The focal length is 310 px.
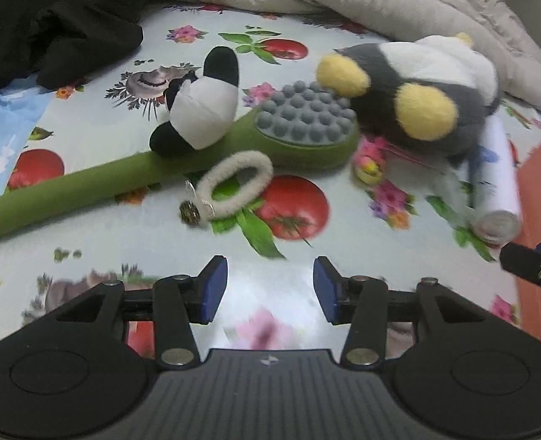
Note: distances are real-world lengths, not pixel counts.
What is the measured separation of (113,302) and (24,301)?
185 mm

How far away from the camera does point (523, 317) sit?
25.3 cm

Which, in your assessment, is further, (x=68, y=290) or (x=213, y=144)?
(x=213, y=144)

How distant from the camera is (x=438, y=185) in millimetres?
330

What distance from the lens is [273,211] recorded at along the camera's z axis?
273mm

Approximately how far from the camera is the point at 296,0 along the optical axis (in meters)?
0.444

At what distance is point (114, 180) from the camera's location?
23.4 centimetres

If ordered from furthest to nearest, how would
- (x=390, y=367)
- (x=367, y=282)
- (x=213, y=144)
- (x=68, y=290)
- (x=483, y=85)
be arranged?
(x=483, y=85)
(x=213, y=144)
(x=68, y=290)
(x=367, y=282)
(x=390, y=367)

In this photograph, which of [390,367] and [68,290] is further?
[68,290]

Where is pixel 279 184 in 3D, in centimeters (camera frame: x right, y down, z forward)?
(0.8, -3.3, 28.9)

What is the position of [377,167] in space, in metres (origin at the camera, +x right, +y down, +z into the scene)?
(0.106, -0.050, 0.294)

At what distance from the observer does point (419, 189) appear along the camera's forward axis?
32.1 centimetres

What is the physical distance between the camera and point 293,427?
45mm

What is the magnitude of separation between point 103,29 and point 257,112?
0.746 feet

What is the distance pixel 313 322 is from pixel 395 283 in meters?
0.085

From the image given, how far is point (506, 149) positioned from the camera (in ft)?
1.044

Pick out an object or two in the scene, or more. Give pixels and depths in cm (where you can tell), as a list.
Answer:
- green long-handled massage brush [305,124]: 26.7 cm
- flowered bed sheet [271,249]: 25.5 cm
- black garment [41,11]: 23.4 cm
- white fuzzy hair tie [234,182]
- small panda plush [200,108]: 21.4 cm

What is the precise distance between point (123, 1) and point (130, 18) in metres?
0.029
